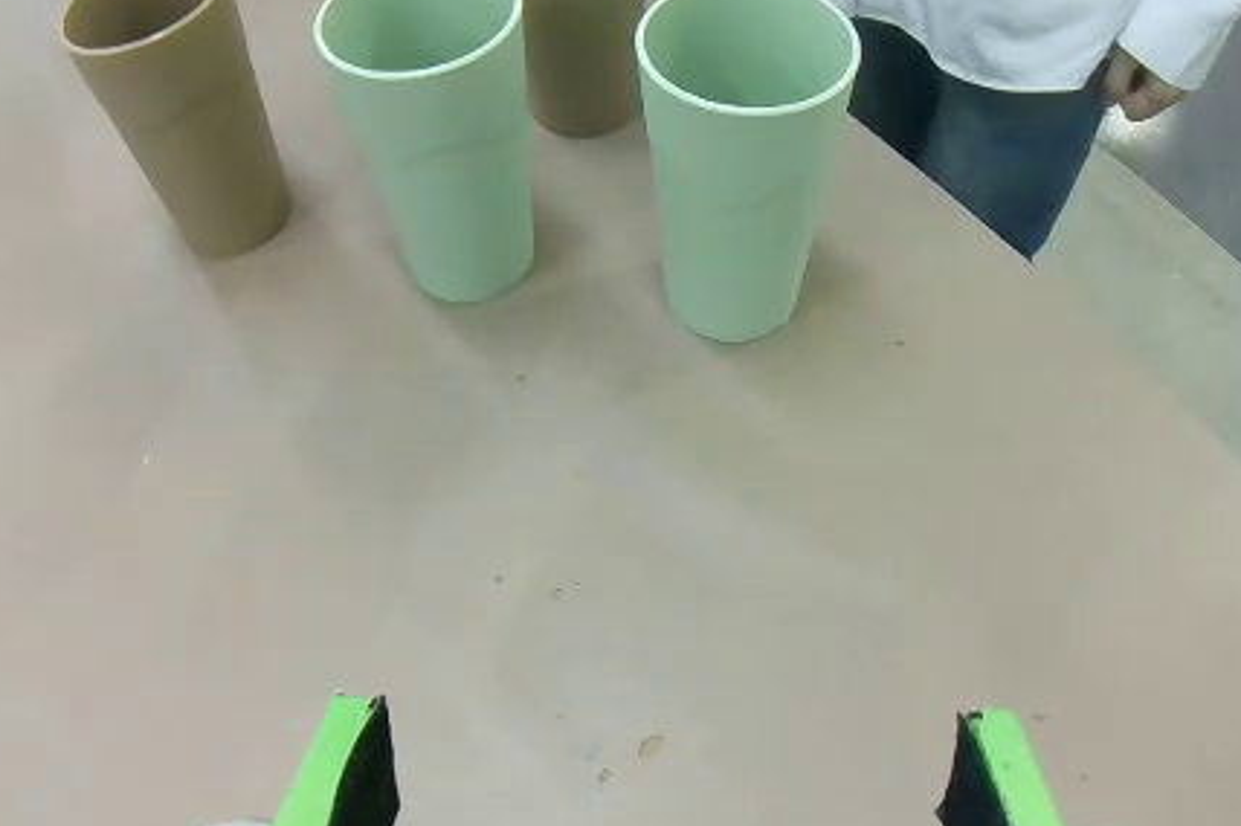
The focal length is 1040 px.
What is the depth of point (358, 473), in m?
0.479
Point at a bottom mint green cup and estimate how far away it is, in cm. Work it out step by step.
Position in the image: (418, 36)
Edges: (356, 133), (529, 121)
Apparent size = √((529 − 356)² + (133 − 121)²) = 173 px
Real size ≈ 7.6 cm
Distance from the camera = focal length × real size / apparent size = 1040 × 7.6 / 173 = 45.7 cm
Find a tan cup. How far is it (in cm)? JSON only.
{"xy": [201, 102], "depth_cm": 45.7}
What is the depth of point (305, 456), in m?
0.486
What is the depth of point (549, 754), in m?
0.407
